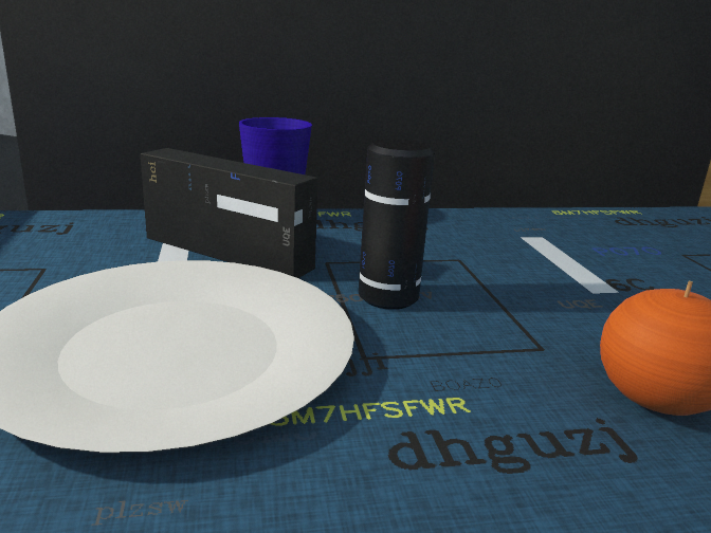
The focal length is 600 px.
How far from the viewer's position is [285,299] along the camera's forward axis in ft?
1.59

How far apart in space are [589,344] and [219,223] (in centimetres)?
34.1

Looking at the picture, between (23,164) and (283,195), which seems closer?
(283,195)

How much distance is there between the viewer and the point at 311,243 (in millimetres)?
559

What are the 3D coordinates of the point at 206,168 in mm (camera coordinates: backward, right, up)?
(-555, -138, 91)

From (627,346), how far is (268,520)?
23.5 cm

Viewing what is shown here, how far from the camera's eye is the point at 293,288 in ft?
1.63

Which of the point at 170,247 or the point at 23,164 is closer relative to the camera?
the point at 170,247

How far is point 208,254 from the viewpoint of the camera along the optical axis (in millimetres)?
588

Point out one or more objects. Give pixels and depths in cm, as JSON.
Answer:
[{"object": "box", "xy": [231, 209], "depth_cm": 55.6}, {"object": "can", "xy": [395, 222], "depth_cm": 47.3}, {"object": "plate", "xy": [155, 355], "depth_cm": 41.0}]

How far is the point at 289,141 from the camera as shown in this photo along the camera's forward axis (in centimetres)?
64.2

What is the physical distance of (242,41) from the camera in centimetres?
88.5

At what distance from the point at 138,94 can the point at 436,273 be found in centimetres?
56.5

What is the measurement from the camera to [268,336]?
0.44m

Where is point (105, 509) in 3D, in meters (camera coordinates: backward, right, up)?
(-0.288, -0.121, -0.117)

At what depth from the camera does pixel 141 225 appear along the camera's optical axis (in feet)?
2.17

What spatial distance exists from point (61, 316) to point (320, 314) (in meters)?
0.19
